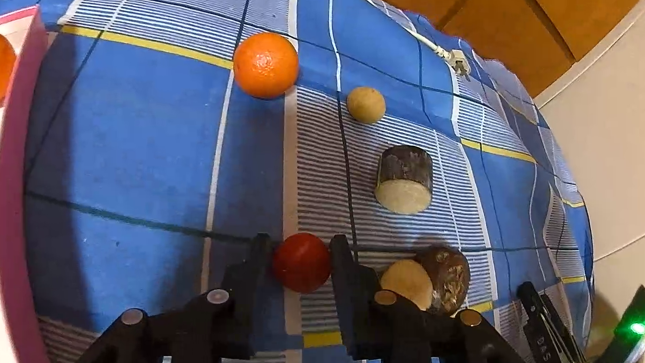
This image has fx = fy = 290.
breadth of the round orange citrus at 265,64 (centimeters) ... 4
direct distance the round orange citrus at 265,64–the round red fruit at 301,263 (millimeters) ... 100
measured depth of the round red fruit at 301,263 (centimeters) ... 11
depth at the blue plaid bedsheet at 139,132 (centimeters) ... 13
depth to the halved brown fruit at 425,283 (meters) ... 0.12
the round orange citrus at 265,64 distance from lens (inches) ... 6
